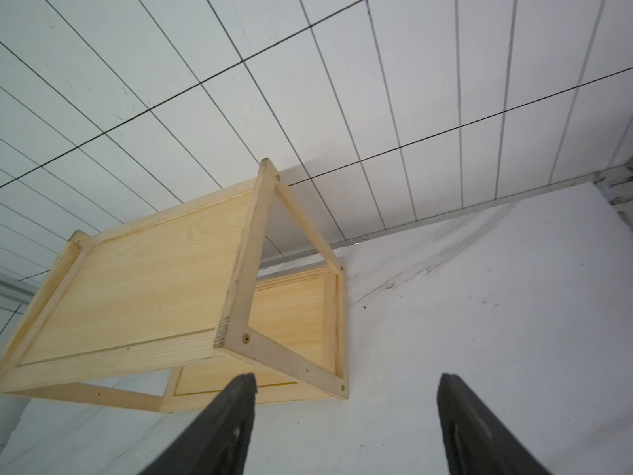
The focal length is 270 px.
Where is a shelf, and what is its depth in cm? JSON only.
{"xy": [141, 288], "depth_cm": 26.7}
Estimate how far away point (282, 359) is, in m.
0.227
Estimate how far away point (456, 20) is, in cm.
26.3
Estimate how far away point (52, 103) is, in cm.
31.3
